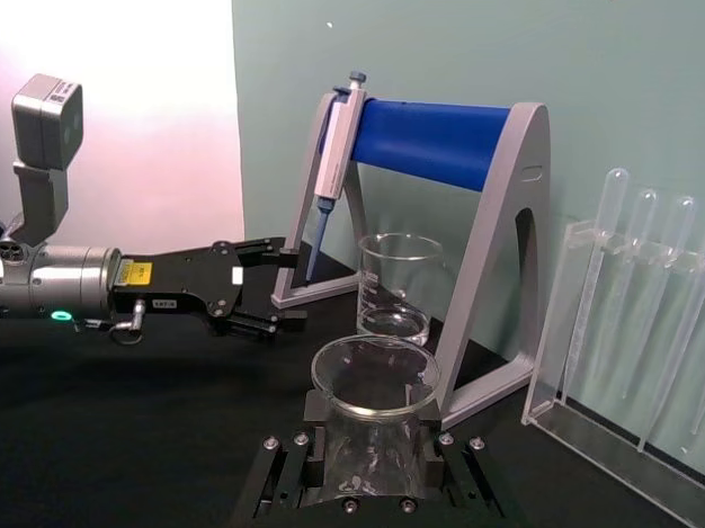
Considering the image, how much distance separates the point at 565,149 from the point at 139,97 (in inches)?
32.87

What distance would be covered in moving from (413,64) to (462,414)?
15.88 inches

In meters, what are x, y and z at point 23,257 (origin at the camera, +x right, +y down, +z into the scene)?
(-0.228, -0.005, 0.303)

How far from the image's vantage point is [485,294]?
50.6cm

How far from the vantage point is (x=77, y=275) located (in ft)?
1.044

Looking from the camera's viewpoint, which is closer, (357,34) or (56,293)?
(56,293)

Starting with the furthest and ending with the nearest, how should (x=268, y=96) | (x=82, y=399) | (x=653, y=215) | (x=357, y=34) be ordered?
1. (x=268, y=96)
2. (x=357, y=34)
3. (x=82, y=399)
4. (x=653, y=215)

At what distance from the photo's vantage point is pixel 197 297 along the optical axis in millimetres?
339

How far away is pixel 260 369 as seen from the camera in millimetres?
455

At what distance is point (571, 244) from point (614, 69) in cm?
15.1

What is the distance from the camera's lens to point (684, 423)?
0.357m

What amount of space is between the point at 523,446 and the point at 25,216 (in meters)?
0.407

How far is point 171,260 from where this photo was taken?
360 mm

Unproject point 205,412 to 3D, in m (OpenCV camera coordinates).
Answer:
(-0.131, 0.132, 0.391)

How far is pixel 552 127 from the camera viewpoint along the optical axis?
40.8 cm

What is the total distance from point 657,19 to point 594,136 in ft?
0.297

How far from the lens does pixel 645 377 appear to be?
37.4 centimetres

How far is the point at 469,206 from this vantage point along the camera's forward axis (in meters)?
0.514

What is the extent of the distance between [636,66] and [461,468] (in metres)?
0.352

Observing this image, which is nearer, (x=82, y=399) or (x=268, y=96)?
(x=82, y=399)

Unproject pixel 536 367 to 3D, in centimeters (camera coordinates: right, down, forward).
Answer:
(16.0, 9.0, 38.4)

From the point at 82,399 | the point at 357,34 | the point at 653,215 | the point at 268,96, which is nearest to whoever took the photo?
the point at 653,215

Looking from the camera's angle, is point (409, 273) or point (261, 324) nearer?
point (261, 324)
